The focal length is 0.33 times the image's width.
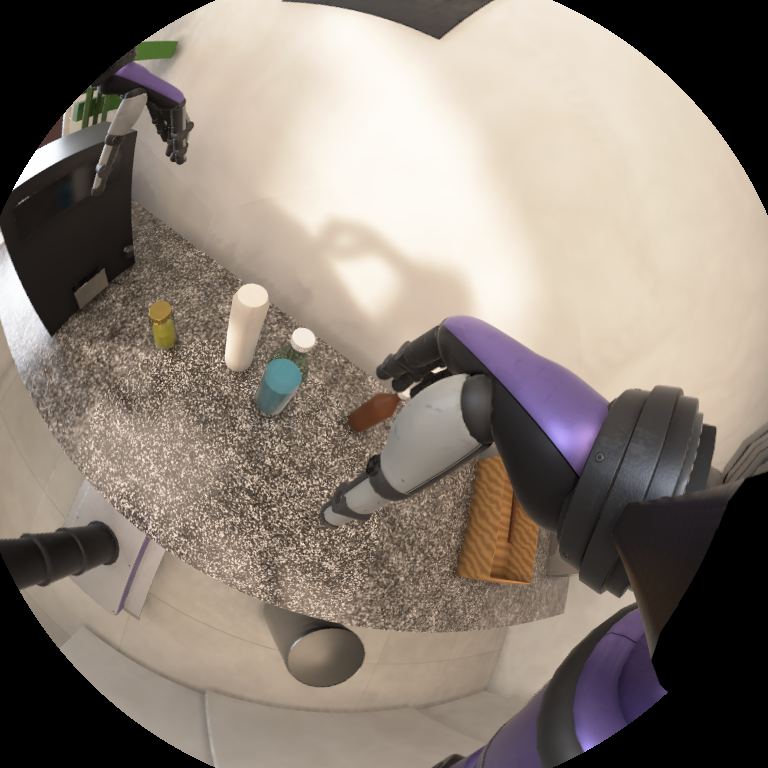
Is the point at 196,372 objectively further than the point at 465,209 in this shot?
Yes

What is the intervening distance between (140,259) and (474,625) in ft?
5.98

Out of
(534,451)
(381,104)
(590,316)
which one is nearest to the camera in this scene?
(534,451)

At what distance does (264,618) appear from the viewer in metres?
0.86

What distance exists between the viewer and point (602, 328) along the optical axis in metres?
0.53

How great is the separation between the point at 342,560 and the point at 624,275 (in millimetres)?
1060

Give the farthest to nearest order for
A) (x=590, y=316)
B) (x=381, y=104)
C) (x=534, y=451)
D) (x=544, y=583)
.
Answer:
(x=544, y=583), (x=590, y=316), (x=381, y=104), (x=534, y=451)

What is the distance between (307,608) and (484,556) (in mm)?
578

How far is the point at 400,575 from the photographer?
60.6 centimetres

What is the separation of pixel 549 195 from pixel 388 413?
26.32 inches

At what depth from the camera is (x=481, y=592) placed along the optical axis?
721mm

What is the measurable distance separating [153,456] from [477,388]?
2.149 feet

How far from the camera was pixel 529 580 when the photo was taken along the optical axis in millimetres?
701

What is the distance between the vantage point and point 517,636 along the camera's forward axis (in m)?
1.50

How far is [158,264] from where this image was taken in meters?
0.53

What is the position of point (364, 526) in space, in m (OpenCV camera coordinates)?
(-0.054, 0.396, 0.626)

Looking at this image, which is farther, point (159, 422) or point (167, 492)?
point (159, 422)

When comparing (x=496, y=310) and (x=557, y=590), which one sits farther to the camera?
(x=557, y=590)

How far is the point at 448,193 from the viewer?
0.46 metres

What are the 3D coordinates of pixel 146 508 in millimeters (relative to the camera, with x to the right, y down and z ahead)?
(-525, 275, 331)

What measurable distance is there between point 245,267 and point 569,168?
1043mm

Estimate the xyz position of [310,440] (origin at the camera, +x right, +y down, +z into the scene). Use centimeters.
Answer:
(-19.8, 15.2, 65.1)

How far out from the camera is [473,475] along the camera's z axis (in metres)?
0.96
